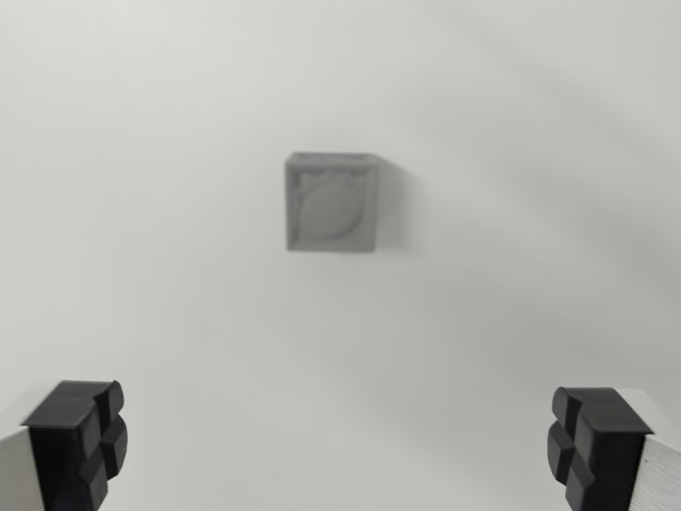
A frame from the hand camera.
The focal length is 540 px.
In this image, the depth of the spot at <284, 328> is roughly 15.3 inches.
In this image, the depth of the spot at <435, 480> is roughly 16.7 inches.
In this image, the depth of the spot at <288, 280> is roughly 14.9 inches.
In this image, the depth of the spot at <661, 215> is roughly 14.4 inches.
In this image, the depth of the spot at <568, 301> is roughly 15.1 inches.
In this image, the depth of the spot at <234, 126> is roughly 13.7 inches.
